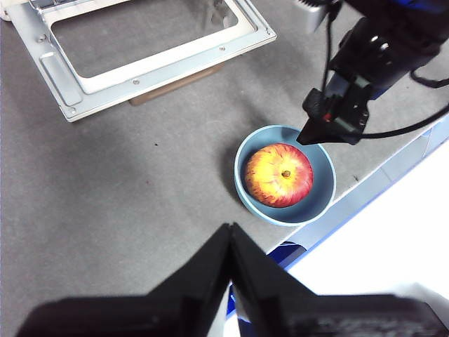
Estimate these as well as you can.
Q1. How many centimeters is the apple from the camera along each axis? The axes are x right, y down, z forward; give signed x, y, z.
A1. 5.4, 0.5, 34.8

